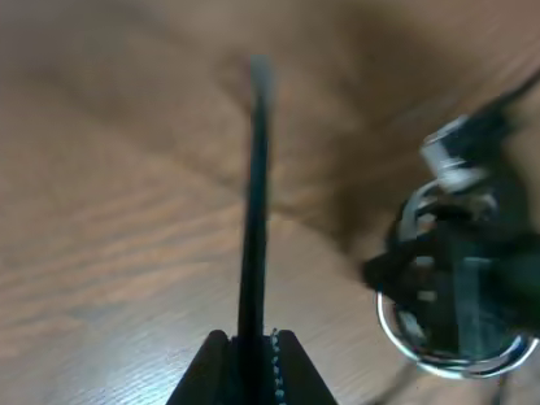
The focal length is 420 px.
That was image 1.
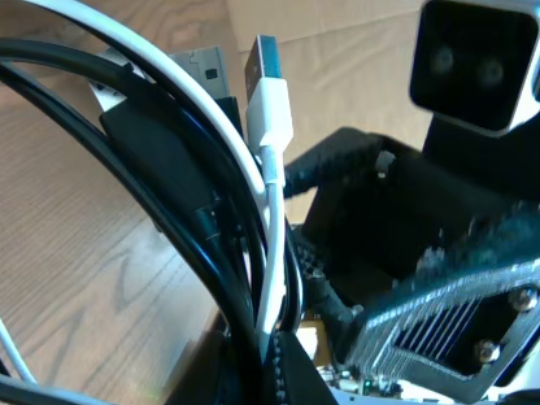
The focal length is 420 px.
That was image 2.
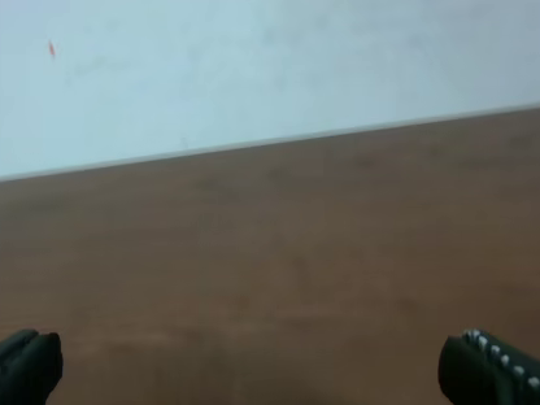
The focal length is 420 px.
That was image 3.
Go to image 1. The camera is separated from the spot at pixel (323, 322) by 335mm.
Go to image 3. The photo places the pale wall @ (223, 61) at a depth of 557mm.
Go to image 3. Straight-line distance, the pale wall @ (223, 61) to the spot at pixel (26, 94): 267mm.
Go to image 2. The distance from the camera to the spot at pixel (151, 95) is 86mm.
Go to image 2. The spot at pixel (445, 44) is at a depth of 147mm.
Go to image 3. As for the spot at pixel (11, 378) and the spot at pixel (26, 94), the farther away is the spot at pixel (26, 94).
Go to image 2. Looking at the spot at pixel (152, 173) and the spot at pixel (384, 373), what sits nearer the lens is the spot at pixel (152, 173).
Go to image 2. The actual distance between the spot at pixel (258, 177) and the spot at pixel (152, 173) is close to 22mm.
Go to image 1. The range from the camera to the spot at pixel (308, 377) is 71mm.
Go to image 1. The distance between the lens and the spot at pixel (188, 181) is 313mm.
